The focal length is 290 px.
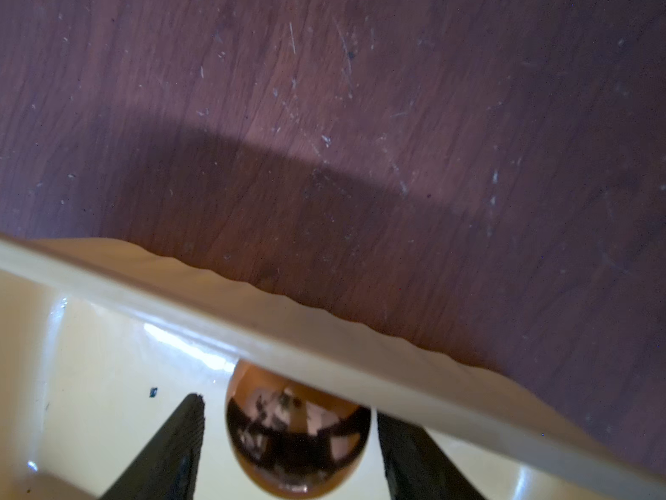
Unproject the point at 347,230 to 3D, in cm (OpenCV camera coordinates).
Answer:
(0.5, -0.7, 11.4)

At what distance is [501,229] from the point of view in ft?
0.384

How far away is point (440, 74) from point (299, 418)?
0.381 ft

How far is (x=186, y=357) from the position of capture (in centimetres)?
11.6

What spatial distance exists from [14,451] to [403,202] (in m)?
0.202

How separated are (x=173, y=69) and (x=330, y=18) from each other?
6.2 centimetres

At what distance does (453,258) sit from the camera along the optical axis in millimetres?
118

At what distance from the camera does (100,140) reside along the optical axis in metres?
0.105

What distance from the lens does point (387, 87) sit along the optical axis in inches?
4.27

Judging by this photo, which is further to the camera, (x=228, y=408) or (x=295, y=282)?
(x=295, y=282)

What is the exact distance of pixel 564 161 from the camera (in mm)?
115

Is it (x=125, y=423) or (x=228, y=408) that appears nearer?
(x=228, y=408)

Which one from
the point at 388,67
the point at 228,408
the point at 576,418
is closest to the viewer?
the point at 228,408

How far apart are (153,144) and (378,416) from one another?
12.7cm

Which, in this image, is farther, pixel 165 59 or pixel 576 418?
pixel 576 418

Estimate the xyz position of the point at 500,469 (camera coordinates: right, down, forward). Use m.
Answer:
(0.066, 0.082, 0.127)

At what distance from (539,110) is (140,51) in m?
0.149

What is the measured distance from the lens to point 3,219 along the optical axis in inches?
4.21

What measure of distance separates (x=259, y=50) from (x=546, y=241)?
12.5 cm

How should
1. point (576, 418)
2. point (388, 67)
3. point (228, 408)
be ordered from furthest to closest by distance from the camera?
point (576, 418)
point (388, 67)
point (228, 408)

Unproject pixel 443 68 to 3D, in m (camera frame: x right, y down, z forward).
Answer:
(0.038, -0.060, 0.109)

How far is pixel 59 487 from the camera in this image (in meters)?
0.120

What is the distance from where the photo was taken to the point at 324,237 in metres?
0.114
